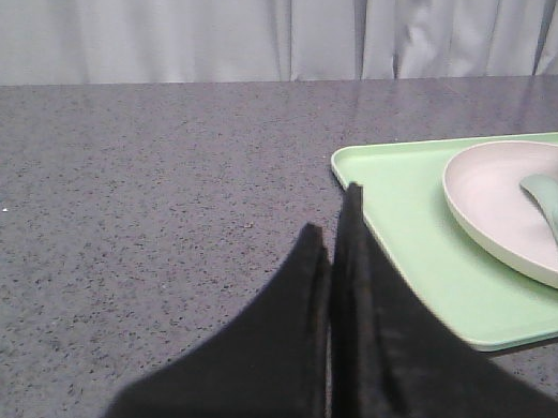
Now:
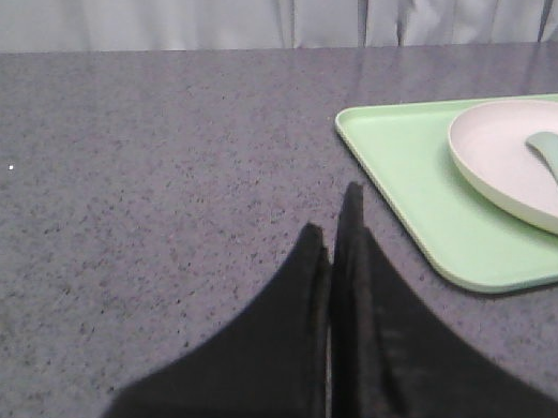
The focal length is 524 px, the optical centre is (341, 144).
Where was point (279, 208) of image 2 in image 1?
[272, 255]
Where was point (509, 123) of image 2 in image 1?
[503, 165]
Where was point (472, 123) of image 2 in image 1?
[467, 166]
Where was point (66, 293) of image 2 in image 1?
[56, 349]
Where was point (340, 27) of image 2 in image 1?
[336, 60]
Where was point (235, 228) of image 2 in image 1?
[228, 278]
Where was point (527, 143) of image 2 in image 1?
[520, 186]
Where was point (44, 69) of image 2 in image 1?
[40, 102]
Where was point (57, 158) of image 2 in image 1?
[51, 200]
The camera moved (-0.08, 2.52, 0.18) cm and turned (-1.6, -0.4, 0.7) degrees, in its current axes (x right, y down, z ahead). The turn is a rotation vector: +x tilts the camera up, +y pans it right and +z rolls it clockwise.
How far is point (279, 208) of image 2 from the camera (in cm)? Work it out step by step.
Match in image 1: (272, 255)
Lens distortion: small
Corrected for the turn = (272, 255) rotated by (1.6, 0.4, -0.7) degrees = (277, 241)
Parallax in y = 241 - 208 = 33 px
Pixels from centre = 241 - 144 = 97 px
Depth = (focal length * move down - pixels from centre * move ahead) / parallax = (524 * 2.52 - 97 * 0.18) / 33 = (1320.48 - 17.46) / 33 = 1303.02 / 33 = 39.5 cm
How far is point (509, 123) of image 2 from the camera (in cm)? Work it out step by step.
Match in image 1: (503, 165)
Lens distortion: small
Corrected for the turn = (503, 165) rotated by (1.6, 0.4, -0.7) degrees = (507, 148)
Parallax in y = 148 - 123 = 25 px
Pixels from centre = 148 - 144 = 4 px
Depth = (focal length * move down - pixels from centre * move ahead) / parallax = (524 * 2.52 - 4 * 0.18) / 25 = (1320.48 - 0.72) / 25 = 1319.76 / 25 = 52.8 cm
